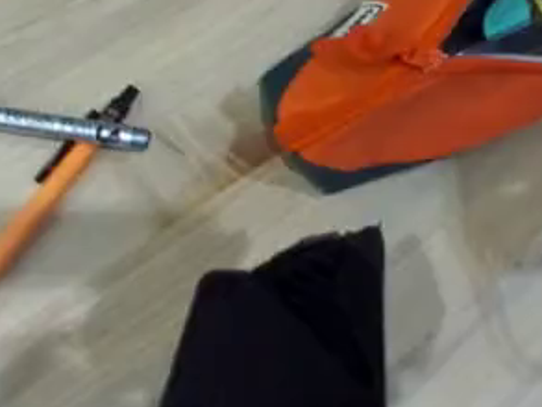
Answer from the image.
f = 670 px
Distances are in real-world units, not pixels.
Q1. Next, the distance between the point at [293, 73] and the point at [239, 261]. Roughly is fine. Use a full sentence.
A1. A string stretched from the point at [293, 73] to the point at [239, 261] would measure 11 cm.

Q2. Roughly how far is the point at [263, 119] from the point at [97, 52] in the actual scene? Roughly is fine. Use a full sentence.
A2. The segment joining the point at [263, 119] and the point at [97, 52] has a length of 9 cm.

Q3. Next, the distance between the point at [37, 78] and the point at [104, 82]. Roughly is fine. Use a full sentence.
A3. From the point at [37, 78] to the point at [104, 82] it is 3 cm.

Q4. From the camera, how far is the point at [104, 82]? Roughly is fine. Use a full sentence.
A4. Relative to the camera, the point at [104, 82] sits at a depth of 36 cm.

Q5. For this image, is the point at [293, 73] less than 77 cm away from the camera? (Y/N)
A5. Y

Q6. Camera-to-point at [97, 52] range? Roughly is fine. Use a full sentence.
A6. The distance from the camera to the point at [97, 52] comes out to 36 cm.

